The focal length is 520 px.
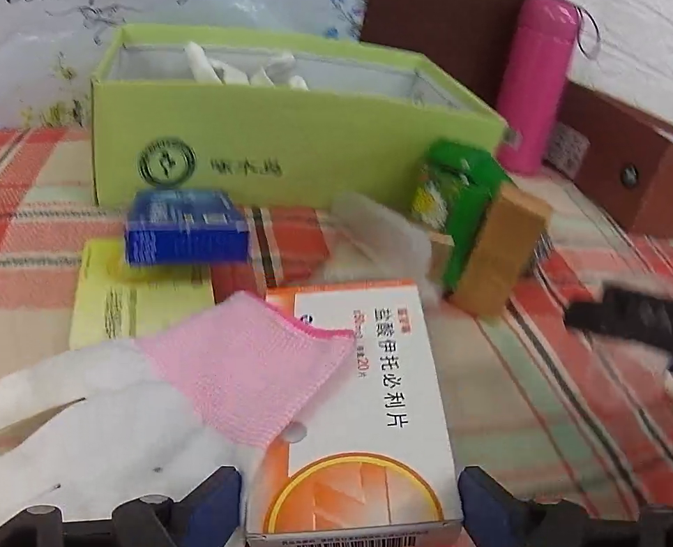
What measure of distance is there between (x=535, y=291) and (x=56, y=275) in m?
0.30

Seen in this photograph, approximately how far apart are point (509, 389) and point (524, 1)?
1.386ft

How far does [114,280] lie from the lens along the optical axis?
0.23 m

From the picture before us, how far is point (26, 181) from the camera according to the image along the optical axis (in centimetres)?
31.9

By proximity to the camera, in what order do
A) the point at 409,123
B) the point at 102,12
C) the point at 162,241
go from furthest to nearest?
the point at 102,12 → the point at 409,123 → the point at 162,241

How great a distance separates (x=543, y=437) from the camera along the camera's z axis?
23.3 centimetres

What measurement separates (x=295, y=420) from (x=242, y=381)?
2.8 centimetres

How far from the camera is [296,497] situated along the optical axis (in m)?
0.13

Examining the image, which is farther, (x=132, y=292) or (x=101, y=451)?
(x=132, y=292)

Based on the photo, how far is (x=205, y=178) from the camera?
1.042ft

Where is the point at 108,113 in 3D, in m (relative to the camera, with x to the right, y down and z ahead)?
(-0.130, -0.096, 0.270)

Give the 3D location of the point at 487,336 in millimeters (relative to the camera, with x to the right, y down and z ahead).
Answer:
(88, 35, 292)

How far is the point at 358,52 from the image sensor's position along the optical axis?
0.44 m

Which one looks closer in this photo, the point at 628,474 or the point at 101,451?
the point at 101,451

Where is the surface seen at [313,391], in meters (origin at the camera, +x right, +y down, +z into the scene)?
(-0.007, 0.036, 0.155)

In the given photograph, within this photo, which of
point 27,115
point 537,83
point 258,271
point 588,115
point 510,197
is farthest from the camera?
point 588,115

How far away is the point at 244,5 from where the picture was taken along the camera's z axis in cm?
41.4

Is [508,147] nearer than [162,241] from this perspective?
No

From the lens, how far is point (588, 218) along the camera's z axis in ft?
1.54

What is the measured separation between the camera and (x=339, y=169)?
339 millimetres

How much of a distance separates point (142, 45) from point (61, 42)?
8.4 cm

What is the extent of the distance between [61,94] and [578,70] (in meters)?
0.57

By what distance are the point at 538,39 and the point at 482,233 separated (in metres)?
0.29
